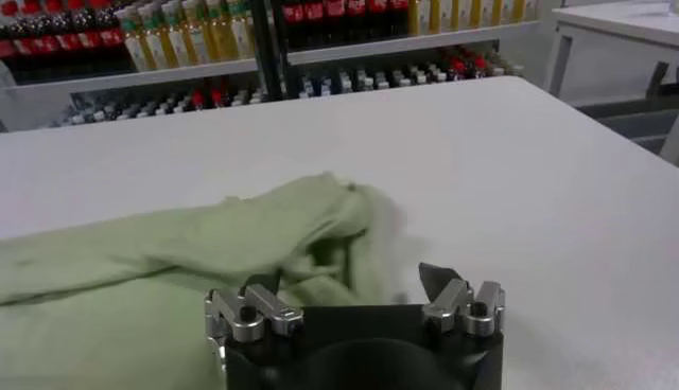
Input: Could you estimate how far the shirt @ (308, 229) is from the camera?
Output: 0.271 m
Input: Need depth of pixel (645, 37) from the camera.
Output: 0.773 m
Input: Is the distance from the camera to pixel (288, 178) greater than the distance to pixel (440, 329)?
Output: yep
Input: Pick the farther one: pixel (301, 235) or pixel (460, 32).
Output: pixel (460, 32)
Input: So is pixel (52, 65) further from the camera than 3 m, would you say?
Output: nope
Input: what is distance of pixel (647, 121) to the camera
Output: 1.943 m
Input: Pixel (647, 121) to the shirt @ (308, 229), how far?
Output: 2.443 m
